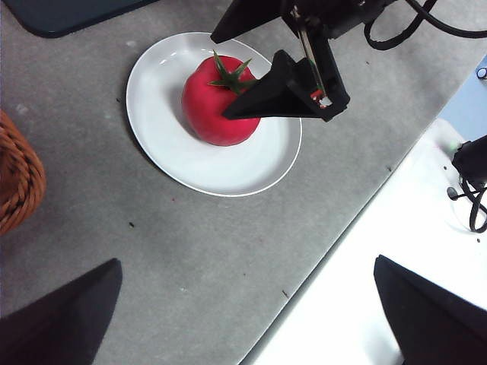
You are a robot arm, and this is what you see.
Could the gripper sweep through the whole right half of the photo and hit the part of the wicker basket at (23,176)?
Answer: no
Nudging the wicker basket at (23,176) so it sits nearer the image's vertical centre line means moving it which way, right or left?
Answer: right
